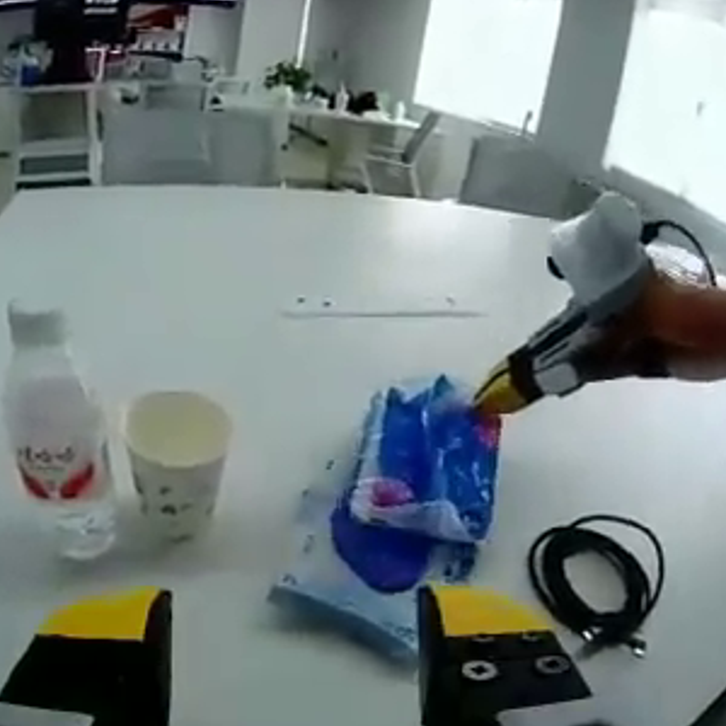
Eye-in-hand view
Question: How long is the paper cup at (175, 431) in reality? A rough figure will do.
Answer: around 10 centimetres

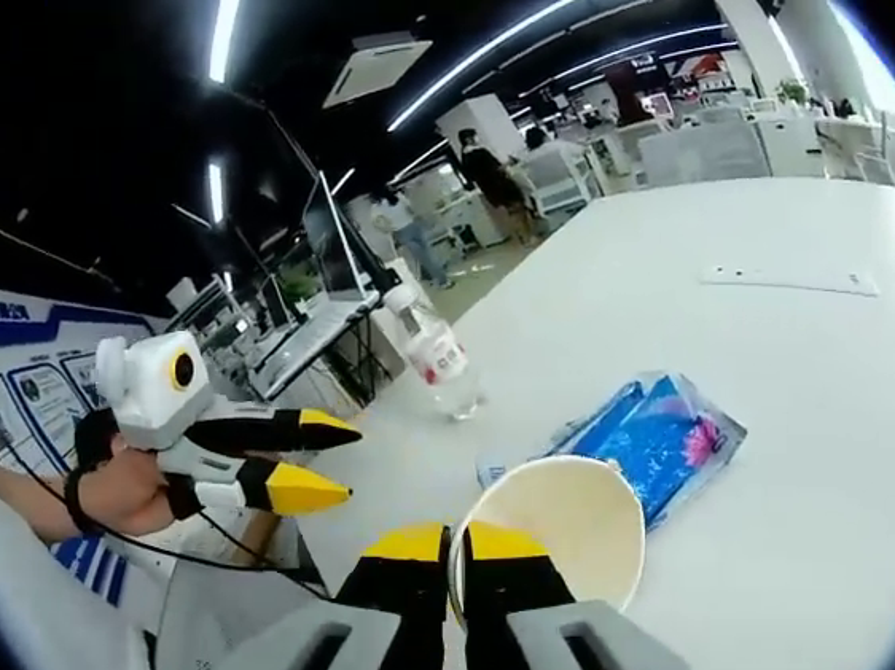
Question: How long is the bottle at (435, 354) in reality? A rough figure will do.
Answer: around 17 centimetres

